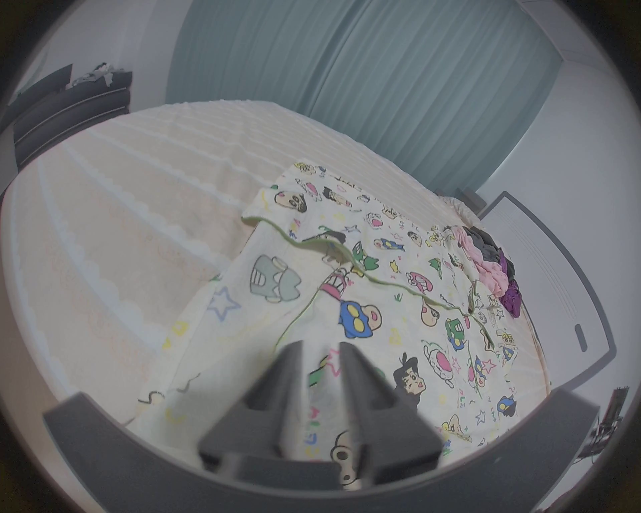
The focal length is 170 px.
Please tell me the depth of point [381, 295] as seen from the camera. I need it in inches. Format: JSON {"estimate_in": 7.2}
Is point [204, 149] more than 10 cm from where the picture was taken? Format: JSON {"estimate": true}
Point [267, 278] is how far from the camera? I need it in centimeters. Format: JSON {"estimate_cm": 14.0}
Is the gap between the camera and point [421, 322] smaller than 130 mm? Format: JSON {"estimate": false}
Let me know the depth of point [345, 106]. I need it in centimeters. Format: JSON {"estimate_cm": 106.9}
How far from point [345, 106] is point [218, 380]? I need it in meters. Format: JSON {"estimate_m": 1.603}
